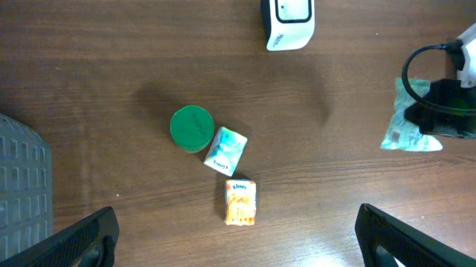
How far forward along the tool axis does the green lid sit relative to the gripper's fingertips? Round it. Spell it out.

Twenty-six centimetres

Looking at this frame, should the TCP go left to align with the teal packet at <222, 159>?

Yes

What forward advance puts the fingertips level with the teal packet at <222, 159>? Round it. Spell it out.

Twenty-eight centimetres

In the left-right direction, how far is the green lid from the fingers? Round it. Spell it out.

Left by seven centimetres

